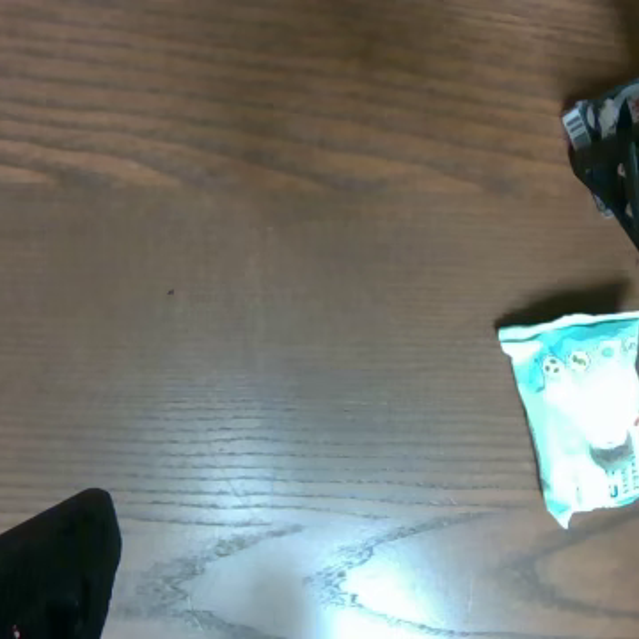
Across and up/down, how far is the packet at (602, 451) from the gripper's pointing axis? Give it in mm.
right: 118, down: 134
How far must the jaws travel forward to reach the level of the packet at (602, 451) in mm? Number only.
184
